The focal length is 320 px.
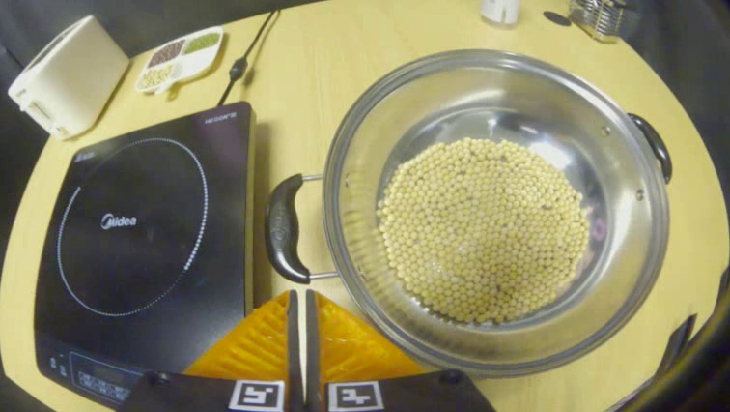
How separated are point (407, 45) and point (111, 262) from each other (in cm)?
44.5

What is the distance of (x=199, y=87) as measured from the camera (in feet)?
1.188

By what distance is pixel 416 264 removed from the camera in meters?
0.240

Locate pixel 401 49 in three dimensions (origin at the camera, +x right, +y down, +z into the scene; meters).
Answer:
(0.057, -0.228, 0.360)

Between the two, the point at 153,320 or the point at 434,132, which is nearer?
the point at 153,320

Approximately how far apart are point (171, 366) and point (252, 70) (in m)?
0.407

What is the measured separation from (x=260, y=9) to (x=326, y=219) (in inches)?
19.12

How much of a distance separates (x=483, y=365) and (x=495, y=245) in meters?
0.113

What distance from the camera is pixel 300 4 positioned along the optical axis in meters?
0.441

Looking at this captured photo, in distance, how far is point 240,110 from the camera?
0.874 ft

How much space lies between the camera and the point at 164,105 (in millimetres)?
355

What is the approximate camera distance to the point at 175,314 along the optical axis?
185mm

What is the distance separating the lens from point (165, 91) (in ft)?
1.205

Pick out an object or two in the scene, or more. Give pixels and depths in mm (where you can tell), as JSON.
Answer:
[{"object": "black induction cooktop", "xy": [147, 230], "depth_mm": 215}, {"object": "small glass holder", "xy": [596, 8]}, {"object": "steel pot", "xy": [609, 279]}, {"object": "small divided dish", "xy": [180, 59], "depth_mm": 378}, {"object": "white toaster", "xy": [70, 75], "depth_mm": 275}, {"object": "black cable", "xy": [238, 70]}]

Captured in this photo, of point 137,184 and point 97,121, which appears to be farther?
point 97,121

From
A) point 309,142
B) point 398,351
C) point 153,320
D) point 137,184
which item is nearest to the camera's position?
point 398,351

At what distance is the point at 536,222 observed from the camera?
0.245 m

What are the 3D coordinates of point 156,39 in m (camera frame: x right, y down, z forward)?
(-0.366, -0.340, 0.388)
